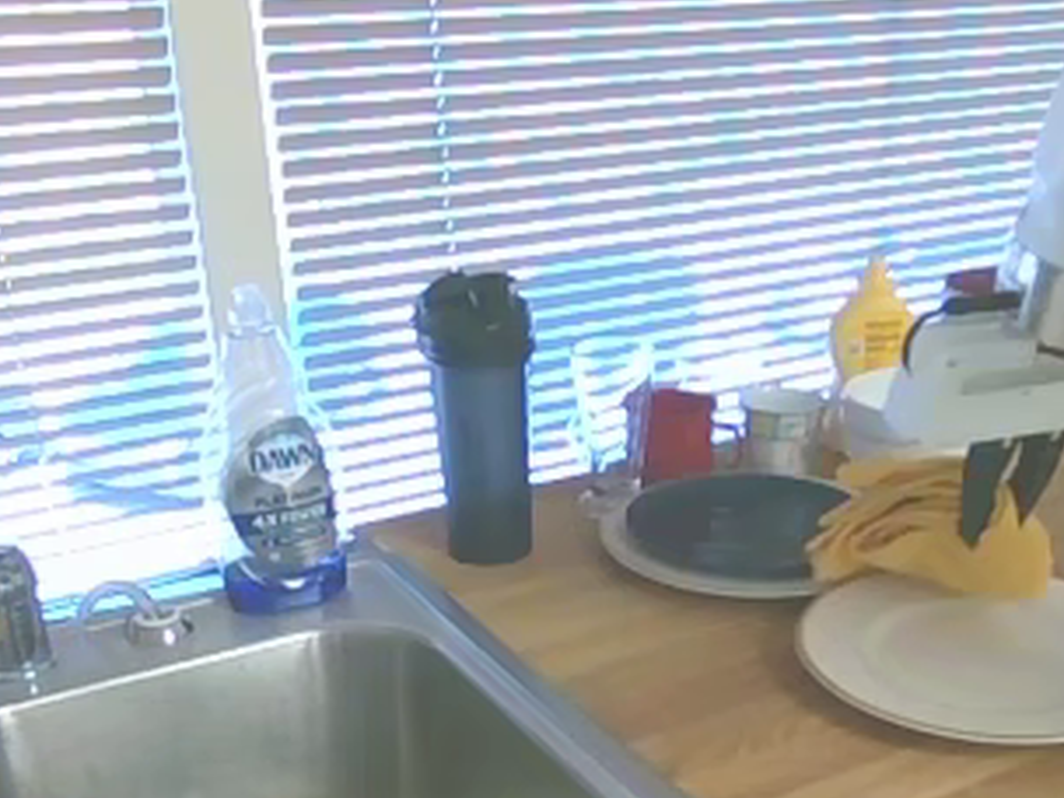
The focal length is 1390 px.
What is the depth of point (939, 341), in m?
0.807
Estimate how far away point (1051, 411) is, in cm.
85.7
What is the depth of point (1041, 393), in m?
0.844
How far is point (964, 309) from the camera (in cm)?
80.1
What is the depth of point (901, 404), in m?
0.833
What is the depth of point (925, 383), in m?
0.812
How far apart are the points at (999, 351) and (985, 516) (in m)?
0.139
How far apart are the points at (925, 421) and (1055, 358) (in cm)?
8.2
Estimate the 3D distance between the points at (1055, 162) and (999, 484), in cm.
22.1
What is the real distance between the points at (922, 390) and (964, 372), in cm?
2.7
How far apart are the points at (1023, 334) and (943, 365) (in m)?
0.050
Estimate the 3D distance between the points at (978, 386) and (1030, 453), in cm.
8.9
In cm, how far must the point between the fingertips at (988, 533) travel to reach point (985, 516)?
3.4
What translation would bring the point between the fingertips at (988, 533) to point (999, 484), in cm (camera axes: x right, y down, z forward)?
-0.7, -3.0, -4.6
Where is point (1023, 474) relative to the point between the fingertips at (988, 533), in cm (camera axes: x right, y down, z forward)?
1.1, -3.7, -4.0
